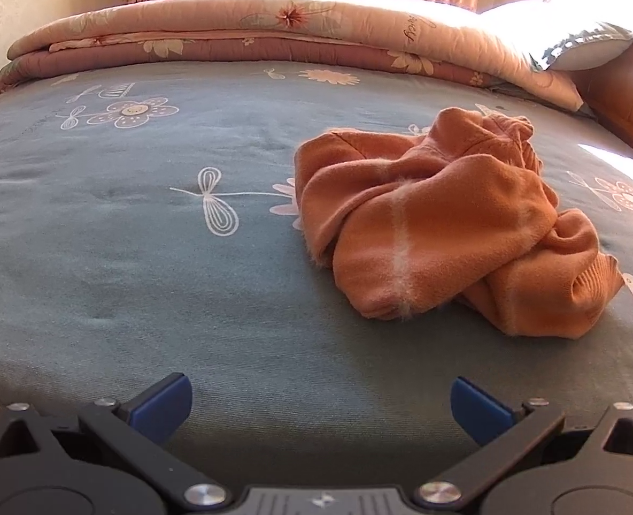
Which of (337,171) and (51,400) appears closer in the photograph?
(51,400)

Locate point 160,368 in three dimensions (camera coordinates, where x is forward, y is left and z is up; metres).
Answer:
(0.255, 0.109, -0.076)

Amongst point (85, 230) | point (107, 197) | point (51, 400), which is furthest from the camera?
point (107, 197)

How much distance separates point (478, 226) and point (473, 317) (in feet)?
0.248

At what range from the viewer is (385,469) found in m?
0.222

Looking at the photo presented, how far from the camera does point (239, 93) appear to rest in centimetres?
74.0

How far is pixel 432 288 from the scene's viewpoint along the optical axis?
259 millimetres

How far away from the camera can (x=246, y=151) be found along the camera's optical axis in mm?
519

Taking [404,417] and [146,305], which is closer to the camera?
[404,417]

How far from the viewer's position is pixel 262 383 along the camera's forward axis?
25.4 cm

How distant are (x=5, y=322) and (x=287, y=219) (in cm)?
29.1

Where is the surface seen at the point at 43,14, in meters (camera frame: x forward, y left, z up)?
(1.590, 1.589, 1.452)

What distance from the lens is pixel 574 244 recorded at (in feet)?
0.917

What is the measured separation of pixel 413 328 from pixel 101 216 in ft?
1.096

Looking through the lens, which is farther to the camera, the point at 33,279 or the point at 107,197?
the point at 107,197

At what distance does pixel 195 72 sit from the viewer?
35.50 inches

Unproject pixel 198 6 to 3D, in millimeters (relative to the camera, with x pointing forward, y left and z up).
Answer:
(960, 344, 735)

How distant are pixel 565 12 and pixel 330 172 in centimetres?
126.2

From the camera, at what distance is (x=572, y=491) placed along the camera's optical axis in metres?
0.047

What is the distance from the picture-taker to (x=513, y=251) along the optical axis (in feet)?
0.904

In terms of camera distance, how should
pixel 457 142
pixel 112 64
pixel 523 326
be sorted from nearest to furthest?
pixel 523 326, pixel 457 142, pixel 112 64

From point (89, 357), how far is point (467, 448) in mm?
274

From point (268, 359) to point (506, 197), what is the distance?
22.2 centimetres
